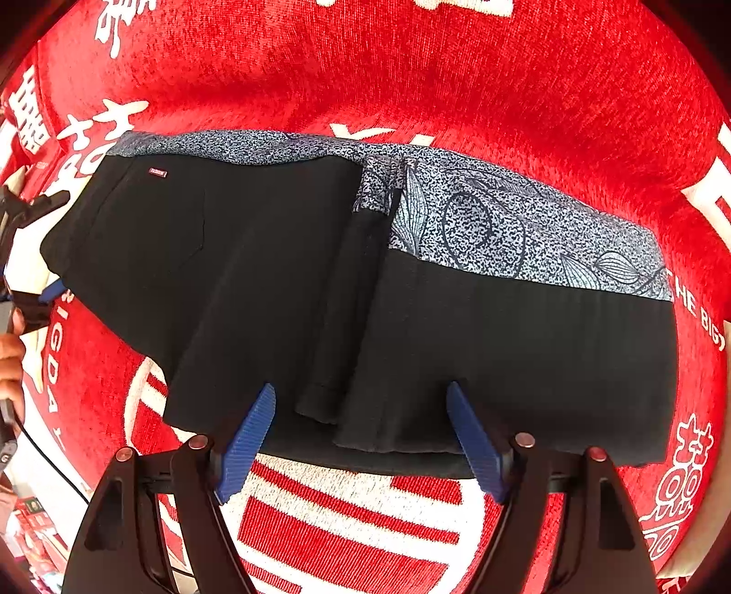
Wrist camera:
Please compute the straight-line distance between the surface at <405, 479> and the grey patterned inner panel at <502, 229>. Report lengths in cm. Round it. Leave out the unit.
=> 13
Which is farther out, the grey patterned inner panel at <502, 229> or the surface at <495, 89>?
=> surface at <495, 89>
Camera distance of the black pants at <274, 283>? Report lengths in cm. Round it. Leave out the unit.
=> 15
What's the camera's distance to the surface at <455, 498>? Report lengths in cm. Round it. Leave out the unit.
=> 12
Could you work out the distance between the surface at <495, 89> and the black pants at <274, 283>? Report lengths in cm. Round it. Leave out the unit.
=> 21
